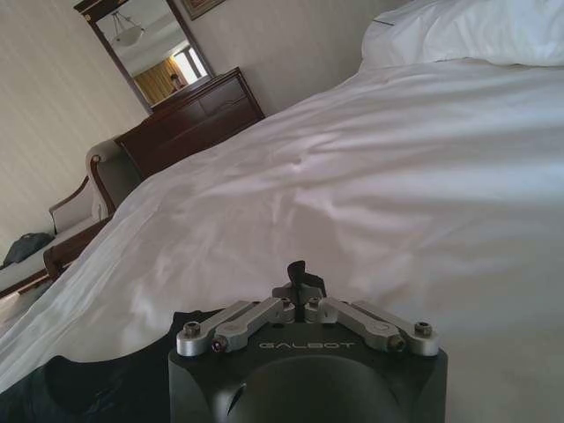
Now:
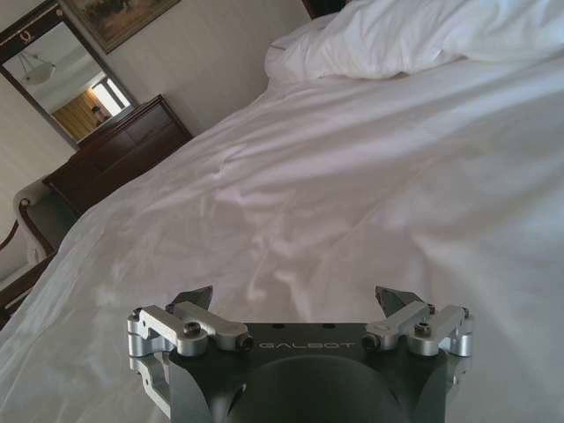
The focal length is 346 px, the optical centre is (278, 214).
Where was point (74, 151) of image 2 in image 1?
[147, 114]
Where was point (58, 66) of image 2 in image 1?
[147, 30]
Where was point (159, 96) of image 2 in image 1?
[237, 69]
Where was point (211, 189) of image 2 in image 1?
[290, 184]
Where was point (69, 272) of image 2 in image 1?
[113, 250]
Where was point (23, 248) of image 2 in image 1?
[90, 201]
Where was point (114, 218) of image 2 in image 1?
[171, 195]
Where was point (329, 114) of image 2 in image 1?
[473, 107]
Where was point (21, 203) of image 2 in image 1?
[93, 158]
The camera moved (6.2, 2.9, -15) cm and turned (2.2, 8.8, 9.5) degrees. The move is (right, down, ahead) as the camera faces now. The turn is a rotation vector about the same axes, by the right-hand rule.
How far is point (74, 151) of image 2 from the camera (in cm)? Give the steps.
Match in image 1: (147, 114)
Lens distortion: small
Corrected for the turn = (147, 114) rotated by (-2.2, -8.8, -9.5) degrees = (69, 150)
Disparity in x = 69 - 74 = -5 px, too small to triangulate
Depth by eye ≈ 306.9 cm
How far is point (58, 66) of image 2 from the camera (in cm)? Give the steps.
Match in image 1: (147, 30)
Lens distortion: small
Corrected for the turn = (147, 30) rotated by (-2.2, -8.8, -9.5) degrees = (55, 63)
Disparity in x = 55 - 58 = -3 px, too small to triangulate
Depth by eye ≈ 283.6 cm
